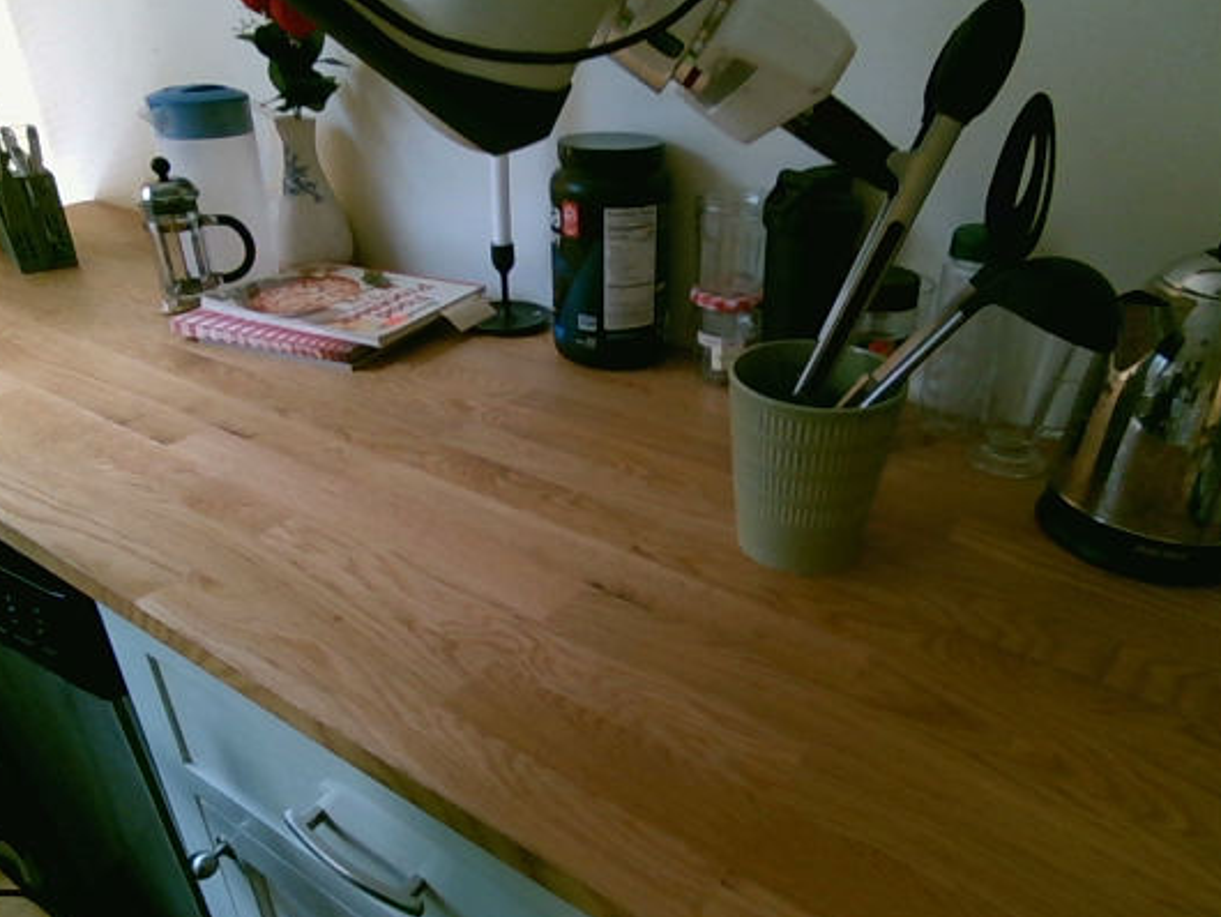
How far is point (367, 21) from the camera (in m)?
0.434
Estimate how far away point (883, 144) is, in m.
0.596
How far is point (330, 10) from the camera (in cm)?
42.2
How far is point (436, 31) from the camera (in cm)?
46.0
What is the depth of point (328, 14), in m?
0.423
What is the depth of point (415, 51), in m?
0.456
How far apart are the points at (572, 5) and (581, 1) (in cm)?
0.6
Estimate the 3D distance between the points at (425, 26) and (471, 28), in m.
0.024
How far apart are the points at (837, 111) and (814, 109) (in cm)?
1.8
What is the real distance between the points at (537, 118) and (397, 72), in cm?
8.1
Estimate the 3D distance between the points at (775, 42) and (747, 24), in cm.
1.8
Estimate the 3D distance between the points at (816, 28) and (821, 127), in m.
0.093
